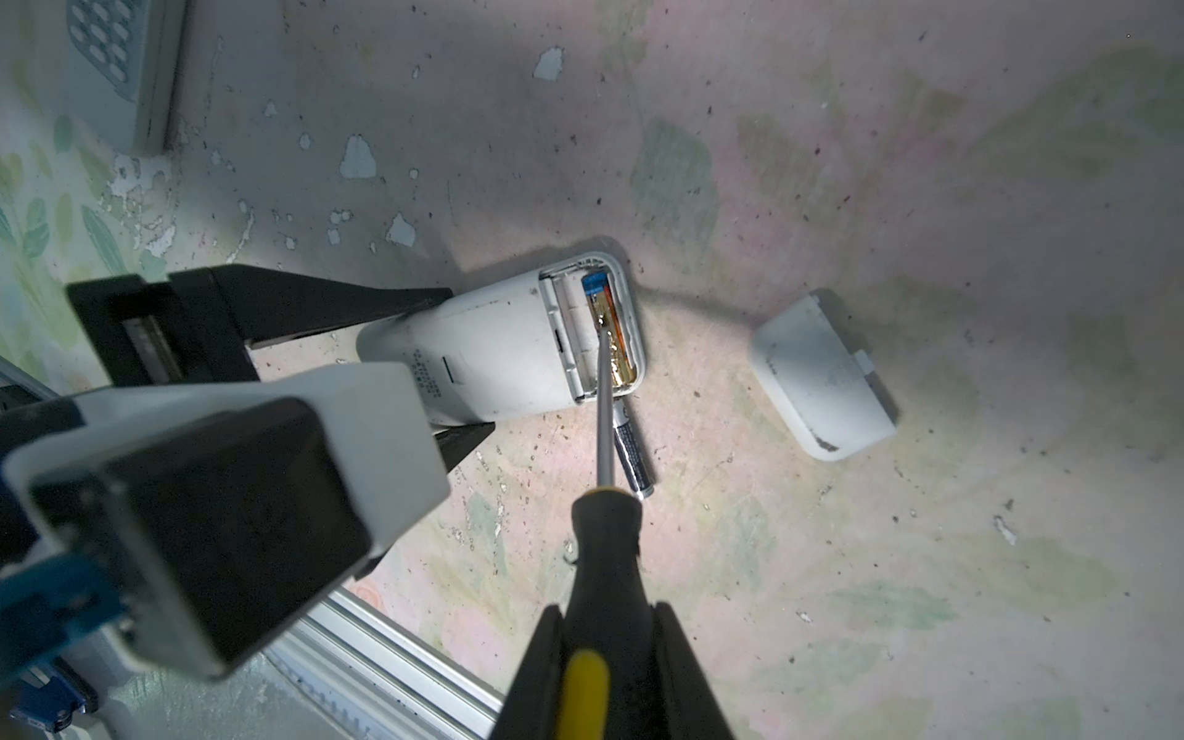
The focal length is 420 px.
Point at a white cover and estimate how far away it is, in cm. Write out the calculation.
Pixel: (821, 378)
Opposite edges: (777, 315), (864, 448)
Size in pixels = sqrt((864 - 777)^2 + (448 - 315)^2) = 159 px
Physical size ≈ 5.3 cm
Distance = focal length * physical size / size in pixels = 420 * 5.3 / 159 = 14.0 cm
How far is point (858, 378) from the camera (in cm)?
14.2
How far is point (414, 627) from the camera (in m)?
0.268
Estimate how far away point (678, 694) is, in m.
0.068
